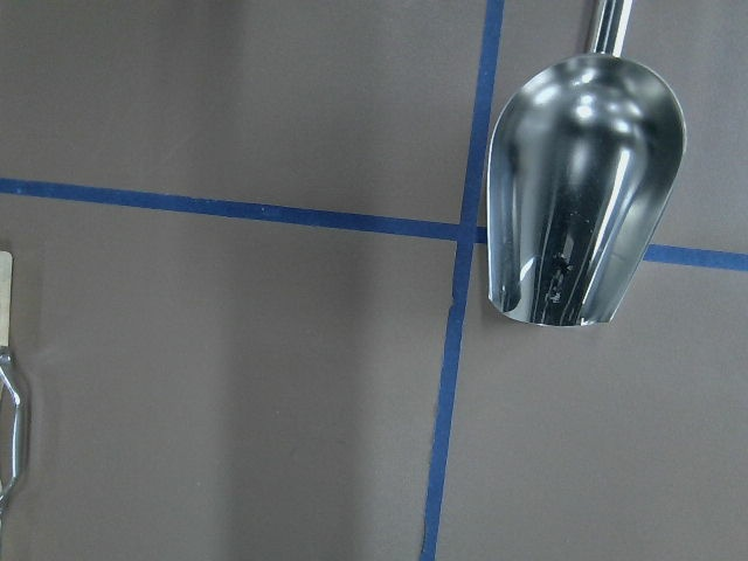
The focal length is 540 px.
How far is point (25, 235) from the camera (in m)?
0.35
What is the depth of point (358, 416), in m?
0.34
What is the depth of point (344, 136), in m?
0.33
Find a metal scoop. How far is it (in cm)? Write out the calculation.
Pixel: (579, 186)
Edges: (493, 133), (670, 192)
Apparent span = √((670 − 493)² + (192 − 133)²) = 187 px
True span ≈ 9.8 cm
Distance = focal length × true span ÷ apparent span = 540 × 9.8 ÷ 187 = 28.3 cm
